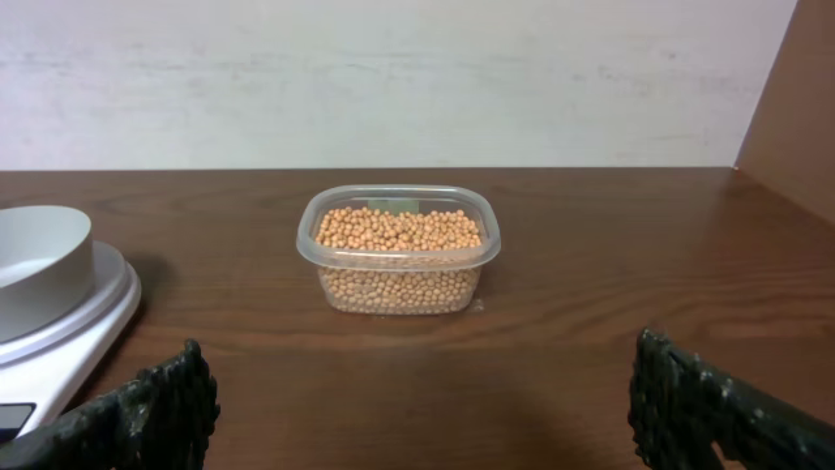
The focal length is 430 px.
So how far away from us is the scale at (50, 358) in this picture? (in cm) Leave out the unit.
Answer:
27.8
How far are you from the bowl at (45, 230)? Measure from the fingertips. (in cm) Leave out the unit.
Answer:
37.1
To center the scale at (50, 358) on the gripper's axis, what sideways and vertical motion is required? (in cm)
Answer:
24.2 left; 12.0 down
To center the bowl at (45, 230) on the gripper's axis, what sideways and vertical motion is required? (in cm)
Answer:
28.9 left; 6.3 down
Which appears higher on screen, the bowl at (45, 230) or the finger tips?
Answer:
the bowl at (45, 230)
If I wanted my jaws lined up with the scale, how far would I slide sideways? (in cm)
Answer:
24.2 left
